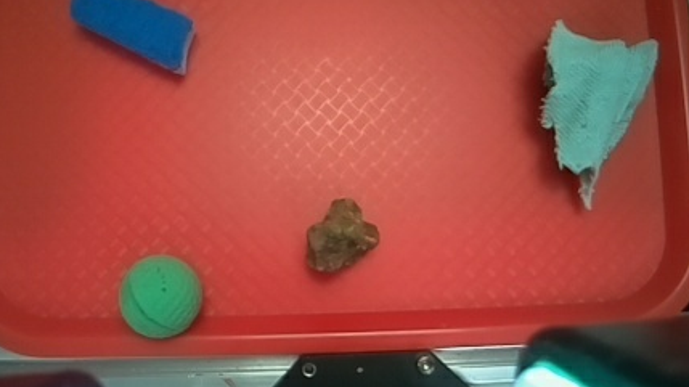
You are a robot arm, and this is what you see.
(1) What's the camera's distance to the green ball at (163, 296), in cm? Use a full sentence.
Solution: The z-distance from the camera to the green ball at (163, 296) is 25.3 cm.
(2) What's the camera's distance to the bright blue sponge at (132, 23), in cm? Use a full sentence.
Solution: The z-distance from the camera to the bright blue sponge at (132, 23) is 27.2 cm.
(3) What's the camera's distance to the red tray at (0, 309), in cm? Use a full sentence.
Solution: The z-distance from the camera to the red tray at (0, 309) is 27.2 cm.
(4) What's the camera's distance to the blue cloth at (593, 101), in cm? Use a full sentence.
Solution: The z-distance from the camera to the blue cloth at (593, 101) is 25.6 cm.
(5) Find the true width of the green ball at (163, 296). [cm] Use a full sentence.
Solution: A grasp on the green ball at (163, 296) requires a jaw opening of about 4.0 cm.
